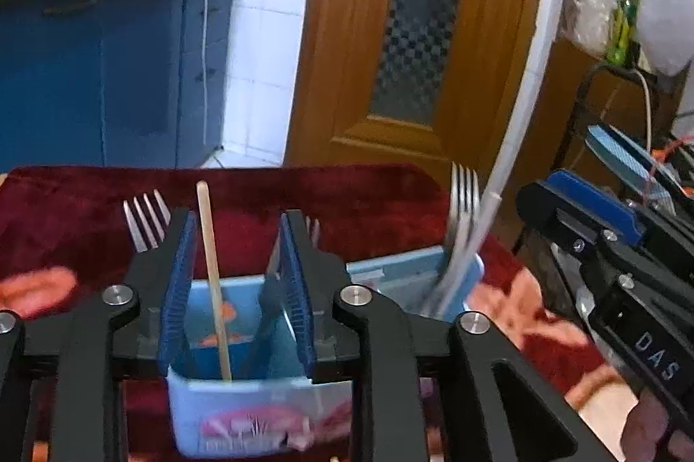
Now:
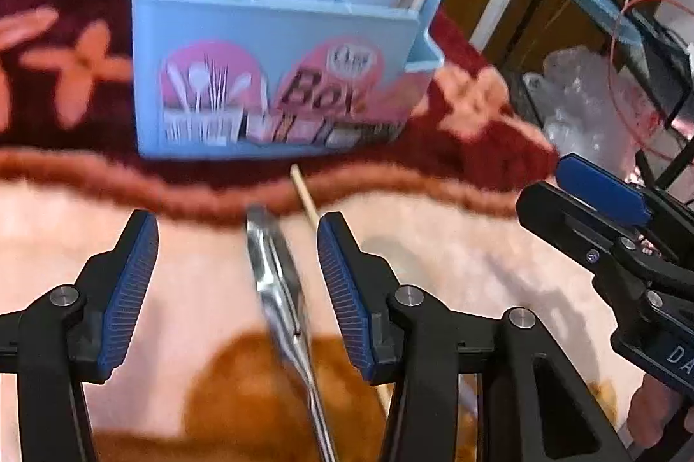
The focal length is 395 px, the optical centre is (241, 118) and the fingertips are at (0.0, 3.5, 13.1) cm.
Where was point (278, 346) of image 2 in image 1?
out of view
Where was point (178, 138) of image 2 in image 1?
[219, 448]
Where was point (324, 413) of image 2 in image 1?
out of view
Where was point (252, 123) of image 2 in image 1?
[294, 438]
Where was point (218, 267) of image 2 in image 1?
out of view
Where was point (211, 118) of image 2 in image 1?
[253, 439]
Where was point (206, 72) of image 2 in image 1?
[249, 422]
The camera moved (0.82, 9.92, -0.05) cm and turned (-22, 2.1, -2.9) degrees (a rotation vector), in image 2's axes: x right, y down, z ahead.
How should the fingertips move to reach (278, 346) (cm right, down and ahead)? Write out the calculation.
Same point in image 1: out of view, so can't triangulate
Depth by eye ≈ 15.8 cm
Right of the camera ≈ 1.7 cm
Down from the camera ≈ 10.4 cm
Offset = (right, down, depth) - fingertips = (1.7, 10.4, 15.8) - (0.0, 3.5, 13.1) = (1.7, 6.9, 2.7) cm
Would the fingertips close on that exact spot? no
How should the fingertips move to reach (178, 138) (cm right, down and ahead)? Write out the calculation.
Same point in image 1: (219, 448)
Lens distortion: too large to triangulate
Depth by eye ≈ 22.0 cm
Right of the camera = (x - centre x) · depth / focal length = (178 - 241) · 22.0 / 395 = -3.5 cm
Down from the camera = (y - centre y) · depth / focal length = (138 - 118) · 22.0 / 395 = 1.1 cm
Offset = (right, down, depth) - fingertips = (-3.5, 1.1, 22.0) - (0.0, 3.5, 13.1) = (-3.5, -2.4, 8.9) cm
Would the fingertips close on that exact spot? no
